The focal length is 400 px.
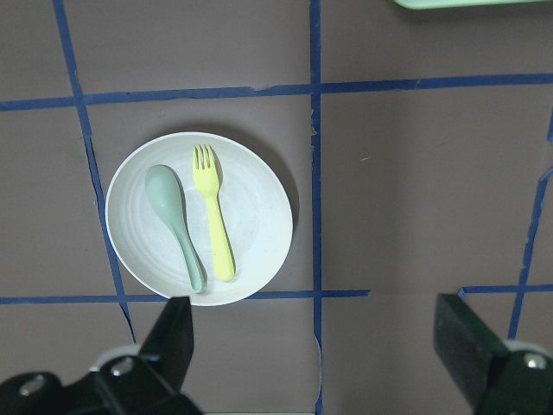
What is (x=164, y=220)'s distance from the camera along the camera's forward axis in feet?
1.423

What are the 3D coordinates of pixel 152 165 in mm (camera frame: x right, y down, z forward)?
(-138, -43, 424)

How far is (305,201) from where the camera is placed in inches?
17.41

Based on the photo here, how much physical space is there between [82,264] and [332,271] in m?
0.295

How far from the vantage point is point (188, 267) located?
0.456 meters

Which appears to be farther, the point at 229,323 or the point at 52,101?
the point at 229,323

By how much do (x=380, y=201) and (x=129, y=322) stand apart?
341 mm

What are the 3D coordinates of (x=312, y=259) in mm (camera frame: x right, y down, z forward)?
(33, 62, 467)

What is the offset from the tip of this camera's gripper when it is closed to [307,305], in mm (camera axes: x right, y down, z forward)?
(17, 82, 331)

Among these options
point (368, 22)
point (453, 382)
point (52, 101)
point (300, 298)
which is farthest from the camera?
point (453, 382)

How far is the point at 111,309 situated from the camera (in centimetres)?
50.0

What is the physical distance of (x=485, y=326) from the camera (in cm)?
11.8

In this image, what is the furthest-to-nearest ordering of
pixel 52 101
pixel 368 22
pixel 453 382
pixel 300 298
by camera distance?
pixel 453 382
pixel 300 298
pixel 52 101
pixel 368 22

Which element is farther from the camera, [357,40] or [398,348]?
[398,348]

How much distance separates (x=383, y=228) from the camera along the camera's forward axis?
17.74 inches

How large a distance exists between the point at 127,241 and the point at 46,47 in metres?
0.209

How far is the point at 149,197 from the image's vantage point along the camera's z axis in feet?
1.398

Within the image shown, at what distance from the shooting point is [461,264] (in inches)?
18.24

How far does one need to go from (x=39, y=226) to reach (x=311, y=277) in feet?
1.045

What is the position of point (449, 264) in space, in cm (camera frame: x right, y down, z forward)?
(19.1, 6.7, 46.4)

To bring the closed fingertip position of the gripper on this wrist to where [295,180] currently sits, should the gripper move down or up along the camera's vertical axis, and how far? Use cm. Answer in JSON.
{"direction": "up", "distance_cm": 6.6}

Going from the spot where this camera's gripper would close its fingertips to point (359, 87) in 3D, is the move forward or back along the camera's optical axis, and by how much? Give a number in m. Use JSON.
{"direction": "forward", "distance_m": 0.238}

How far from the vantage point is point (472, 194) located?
0.433 m

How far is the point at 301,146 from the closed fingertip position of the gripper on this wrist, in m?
0.280

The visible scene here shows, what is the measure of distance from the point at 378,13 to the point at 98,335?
1.614 feet

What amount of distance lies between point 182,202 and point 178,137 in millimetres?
79

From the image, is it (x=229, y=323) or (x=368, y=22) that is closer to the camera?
(x=368, y=22)
